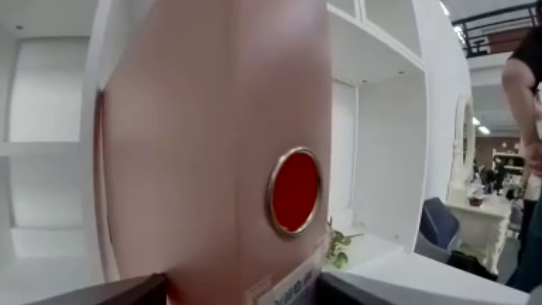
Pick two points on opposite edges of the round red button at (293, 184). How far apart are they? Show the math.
Real span ≈ 2.5 cm
Endpoints: (293, 148), (293, 236)
Span in pixels = 236 − 148 = 88 px
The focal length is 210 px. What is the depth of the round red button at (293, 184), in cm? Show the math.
Depth = focal length × real span ÷ span in pixels = 210 × 2.5 ÷ 88 = 6.0 cm
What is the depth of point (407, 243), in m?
0.50
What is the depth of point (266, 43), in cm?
4.8
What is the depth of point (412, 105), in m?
0.49
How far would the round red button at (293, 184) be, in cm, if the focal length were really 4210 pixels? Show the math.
Depth = focal length × real span ÷ span in pixels = 4210 × 2.5 ÷ 88 = 119.6 cm
